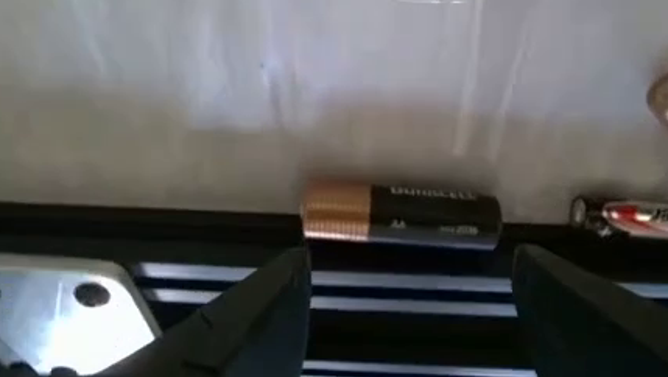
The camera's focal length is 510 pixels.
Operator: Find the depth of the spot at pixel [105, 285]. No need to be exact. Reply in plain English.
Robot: It's about 137 mm away.
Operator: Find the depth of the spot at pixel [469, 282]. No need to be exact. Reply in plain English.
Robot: It's about 128 mm away.
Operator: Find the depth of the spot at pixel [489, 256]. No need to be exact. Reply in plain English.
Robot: It's about 129 mm away.
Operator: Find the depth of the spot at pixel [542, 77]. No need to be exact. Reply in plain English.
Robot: It's about 101 mm away.
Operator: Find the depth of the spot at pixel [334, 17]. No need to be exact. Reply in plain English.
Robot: It's about 96 mm away.
